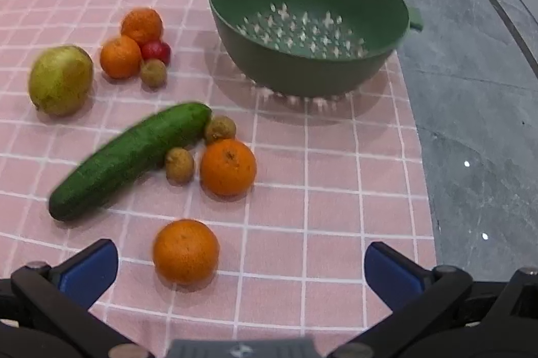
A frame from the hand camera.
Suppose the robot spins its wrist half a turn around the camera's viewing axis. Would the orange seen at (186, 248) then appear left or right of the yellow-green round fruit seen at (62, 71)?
left
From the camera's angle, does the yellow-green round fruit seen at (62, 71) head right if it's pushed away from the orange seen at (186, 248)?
no
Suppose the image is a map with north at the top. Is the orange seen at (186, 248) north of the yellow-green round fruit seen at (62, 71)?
no
